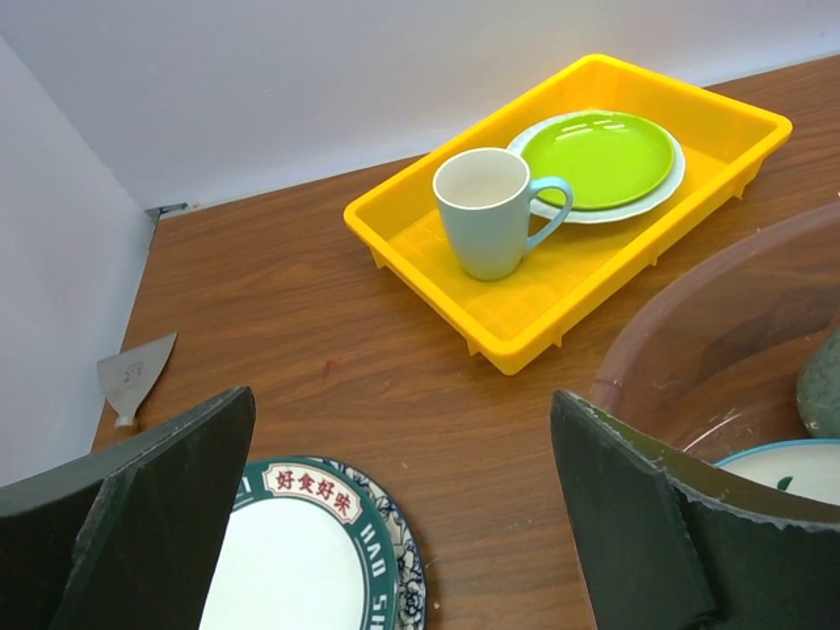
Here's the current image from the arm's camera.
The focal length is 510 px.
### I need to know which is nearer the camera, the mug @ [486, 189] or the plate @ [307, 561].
The plate

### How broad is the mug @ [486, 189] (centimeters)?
11 centimeters

